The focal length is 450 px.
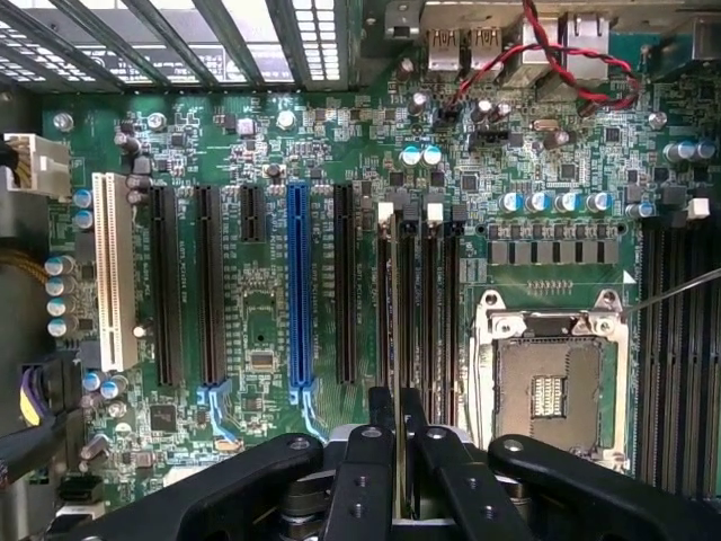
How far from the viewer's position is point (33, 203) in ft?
0.643

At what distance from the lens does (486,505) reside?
7.8 centimetres

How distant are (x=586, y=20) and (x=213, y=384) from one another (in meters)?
0.215

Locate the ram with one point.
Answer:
(398, 480)

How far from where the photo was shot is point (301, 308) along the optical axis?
0.653ft

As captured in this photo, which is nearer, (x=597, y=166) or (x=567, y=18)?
(x=567, y=18)

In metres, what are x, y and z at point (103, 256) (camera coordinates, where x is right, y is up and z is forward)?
(-0.110, 0.008, 0.188)

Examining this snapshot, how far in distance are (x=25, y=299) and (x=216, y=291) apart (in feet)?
0.273

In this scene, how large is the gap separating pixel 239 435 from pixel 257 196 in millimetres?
113

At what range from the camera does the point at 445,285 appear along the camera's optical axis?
0.666 ft

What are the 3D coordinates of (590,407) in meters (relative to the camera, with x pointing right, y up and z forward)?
(0.111, -0.063, 0.210)

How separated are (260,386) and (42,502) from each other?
0.112 m

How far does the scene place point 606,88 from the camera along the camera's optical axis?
0.662 feet

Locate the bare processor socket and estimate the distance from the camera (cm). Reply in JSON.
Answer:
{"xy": [549, 384], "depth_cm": 21.0}

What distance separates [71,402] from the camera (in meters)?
0.196

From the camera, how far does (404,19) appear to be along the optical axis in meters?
0.171

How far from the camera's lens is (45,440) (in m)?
0.151

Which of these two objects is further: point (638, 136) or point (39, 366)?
point (638, 136)
